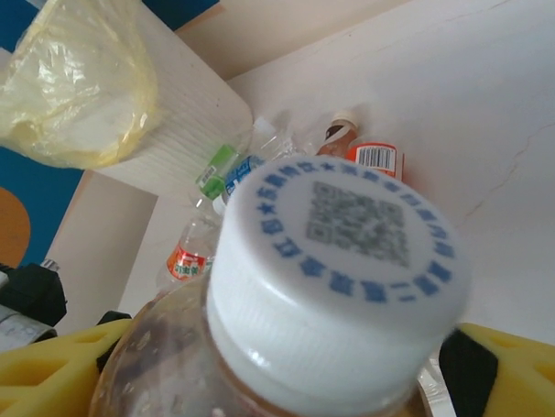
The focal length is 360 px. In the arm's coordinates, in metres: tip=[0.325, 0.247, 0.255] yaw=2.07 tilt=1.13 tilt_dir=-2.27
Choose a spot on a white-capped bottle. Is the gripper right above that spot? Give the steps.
White-capped bottle: at (339, 266)
Where the gripper would land: (296, 339)
Offset right in the image ~ 0.033 m
Offset up in the image ~ 0.002 m
Image right, in the arm's axes = (cos(yaw), sin(yaw)) = (cos(2.07), sin(2.07)) = (-0.479, 0.878)
Image up, in the arm's axes = (-sin(yaw), cos(yaw)) = (-0.878, -0.479)
Move = offset right * image right + offset up * image up = 0.033 * (-0.479, 0.878) + 0.002 * (-0.878, -0.479) = (-0.018, 0.028) m
Goal = tip + move = (0.325, 0.247) + (-0.018, 0.028) = (0.307, 0.275) m
Length of the move = sqrt((-0.018)**2 + 0.028**2) = 0.033 m
Lined up (within 0.02 m)? 0.033 >= 0.02, so no
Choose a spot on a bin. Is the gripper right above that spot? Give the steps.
Bin: at (73, 82)
Where the gripper would land: (296, 339)
Offset right in the image ~ -0.288 m
Offset up in the image ~ 0.293 m
Image right, in the arm's axes = (cos(yaw), sin(yaw)) = (cos(2.07), sin(2.07)) = (-0.479, 0.878)
Image up, in the arm's axes = (-sin(yaw), cos(yaw)) = (-0.878, -0.479)
Move = offset right * image right + offset up * image up = -0.288 * (-0.479, 0.878) + 0.293 * (-0.878, -0.479) = (-0.119, -0.393) m
Goal = tip + move = (0.325, 0.247) + (-0.119, -0.393) = (0.206, -0.146) m
Length of the move = sqrt((-0.119)**2 + (-0.393)**2) = 0.411 m
Lined up (within 0.02 m)? 0.411 >= 0.02, so no
